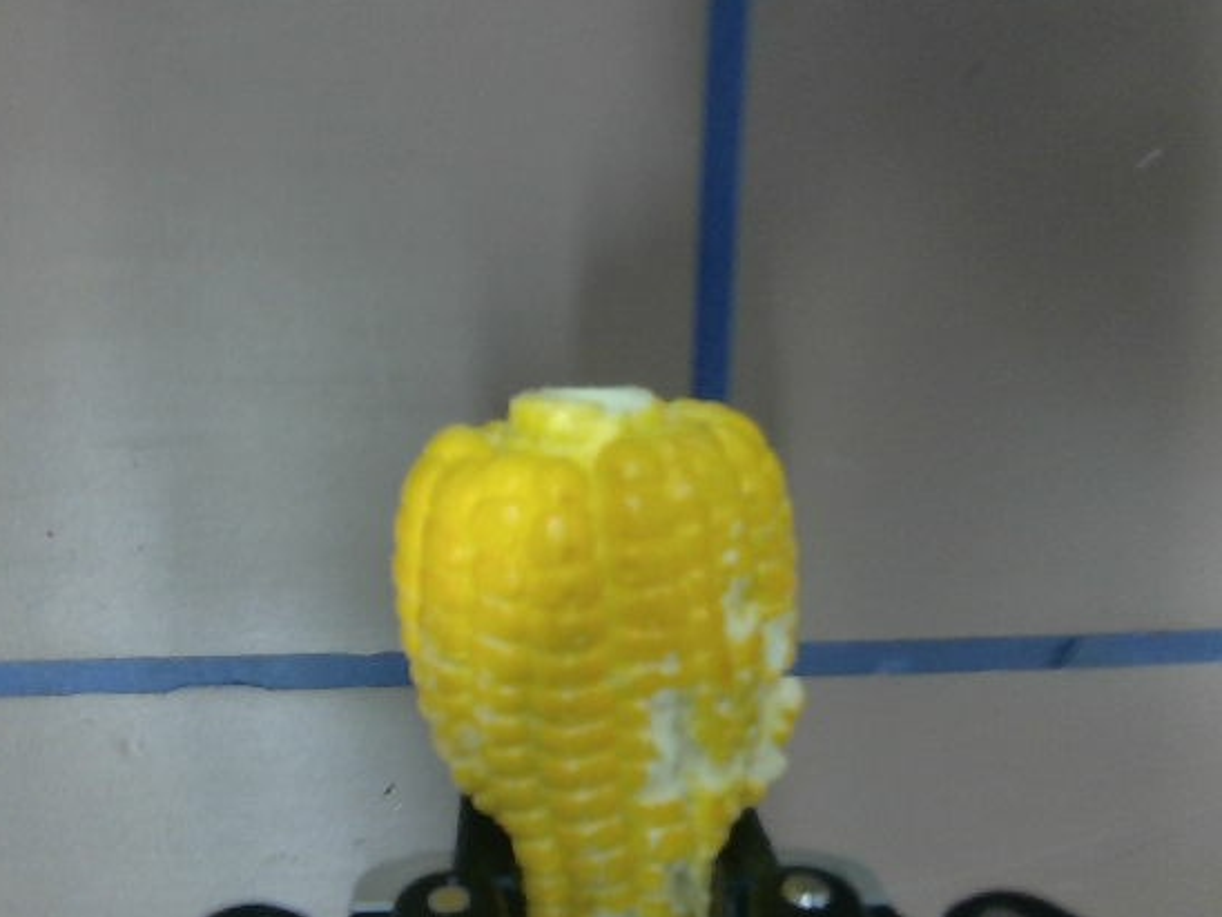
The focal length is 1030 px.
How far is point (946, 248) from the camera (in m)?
0.264
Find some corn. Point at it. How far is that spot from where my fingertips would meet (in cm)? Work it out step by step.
Where the fingertips would meet: at (594, 810), depth ≈ 16.0 cm
Corn: at (594, 545), depth ≈ 11.7 cm
Ahead = object depth - fingertip depth = 11.7 - 16.0 = -4.3 cm
Right of the fingertips ≈ -0.3 cm
Down from the fingertips ≈ -4.5 cm
Straight-line distance = √(ahead² + right² + down²) = √((-4.3)² + (-0.3)² + (-4.5)²) = 6.2 cm
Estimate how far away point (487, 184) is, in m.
0.257
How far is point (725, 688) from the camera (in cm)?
12.0
